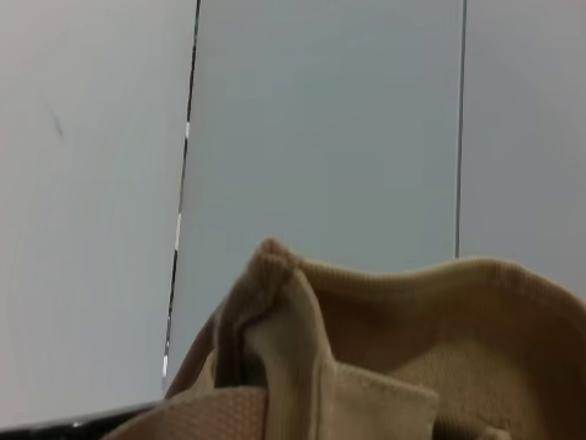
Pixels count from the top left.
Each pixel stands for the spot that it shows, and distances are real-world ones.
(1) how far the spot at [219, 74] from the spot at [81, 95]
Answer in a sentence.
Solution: The distance separating the spot at [219, 74] and the spot at [81, 95] is roughly 0.162 m.
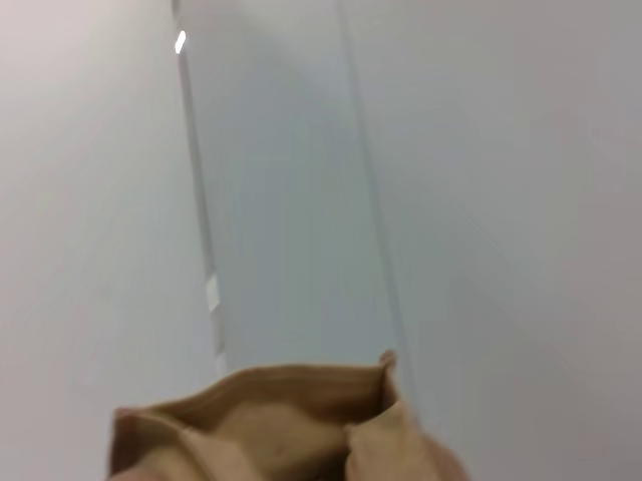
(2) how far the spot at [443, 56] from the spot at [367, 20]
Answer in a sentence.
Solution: The distance separating the spot at [443, 56] and the spot at [367, 20] is roughly 0.124 m.
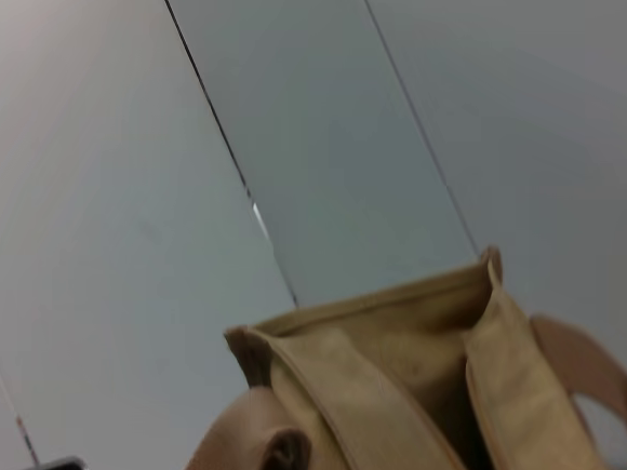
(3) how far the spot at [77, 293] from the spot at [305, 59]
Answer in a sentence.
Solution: The distance separating the spot at [77, 293] and the spot at [305, 59] is roughly 0.398 m.
